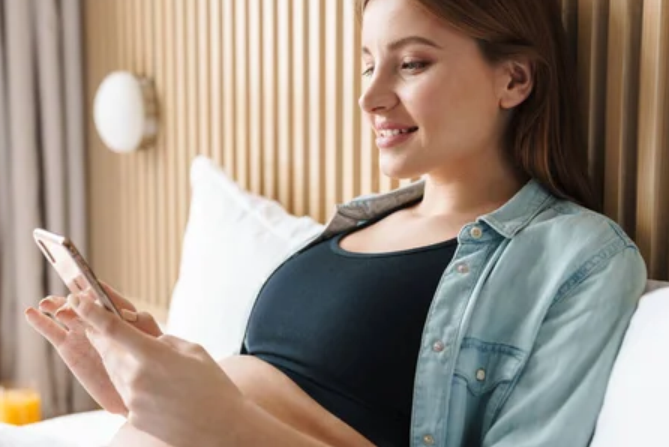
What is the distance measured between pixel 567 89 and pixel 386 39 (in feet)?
0.78

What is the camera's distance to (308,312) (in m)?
1.24

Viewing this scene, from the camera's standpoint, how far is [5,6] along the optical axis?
8.45 feet

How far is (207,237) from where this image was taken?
1.83 meters

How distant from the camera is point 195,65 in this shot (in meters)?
2.20

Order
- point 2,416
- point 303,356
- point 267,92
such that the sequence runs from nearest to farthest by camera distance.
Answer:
1. point 303,356
2. point 267,92
3. point 2,416

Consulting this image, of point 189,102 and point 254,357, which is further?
point 189,102

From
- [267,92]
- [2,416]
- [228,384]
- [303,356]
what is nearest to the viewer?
[228,384]

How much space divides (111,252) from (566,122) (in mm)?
1665

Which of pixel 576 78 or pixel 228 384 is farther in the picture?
pixel 576 78

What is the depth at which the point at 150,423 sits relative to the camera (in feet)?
3.32

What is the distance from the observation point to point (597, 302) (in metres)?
1.08

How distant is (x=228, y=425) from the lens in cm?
100

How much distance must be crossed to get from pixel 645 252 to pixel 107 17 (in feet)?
5.82

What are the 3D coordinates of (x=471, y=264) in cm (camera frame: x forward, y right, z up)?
(117, 16, -5)

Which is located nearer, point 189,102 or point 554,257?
point 554,257

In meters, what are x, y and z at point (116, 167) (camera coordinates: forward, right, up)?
(2.60, -0.57, 0.15)

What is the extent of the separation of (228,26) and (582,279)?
1186 millimetres

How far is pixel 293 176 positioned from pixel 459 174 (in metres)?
0.66

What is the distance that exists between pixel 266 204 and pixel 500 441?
86 cm

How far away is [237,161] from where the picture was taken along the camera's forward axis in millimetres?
2071

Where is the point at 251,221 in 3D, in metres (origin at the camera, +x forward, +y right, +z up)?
(1.78, -0.15, 0.00)

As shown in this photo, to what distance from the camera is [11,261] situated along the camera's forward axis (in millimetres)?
2636
